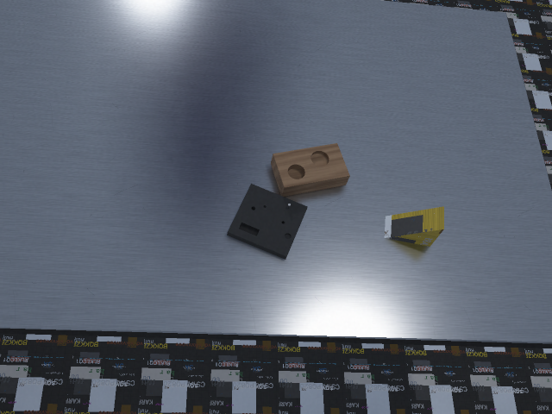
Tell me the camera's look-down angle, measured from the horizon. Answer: 60 deg
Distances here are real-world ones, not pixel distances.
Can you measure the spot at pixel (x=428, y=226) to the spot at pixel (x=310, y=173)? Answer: 8.5 inches
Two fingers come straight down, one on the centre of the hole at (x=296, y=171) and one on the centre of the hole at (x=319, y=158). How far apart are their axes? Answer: 2.1 inches
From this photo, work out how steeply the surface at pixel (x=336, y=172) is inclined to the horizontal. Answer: 0 deg
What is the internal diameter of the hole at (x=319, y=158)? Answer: 1.3 inches
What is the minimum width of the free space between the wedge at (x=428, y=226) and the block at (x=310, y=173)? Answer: 3.5 inches
